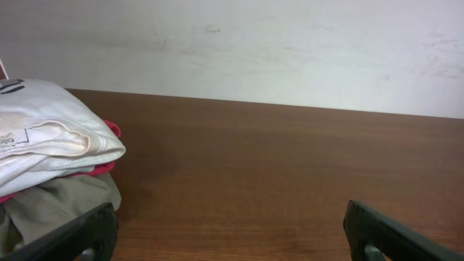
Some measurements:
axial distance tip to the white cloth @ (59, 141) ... 0.14 m
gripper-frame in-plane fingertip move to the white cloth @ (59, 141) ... 0.18 m to the left, 0.05 m down
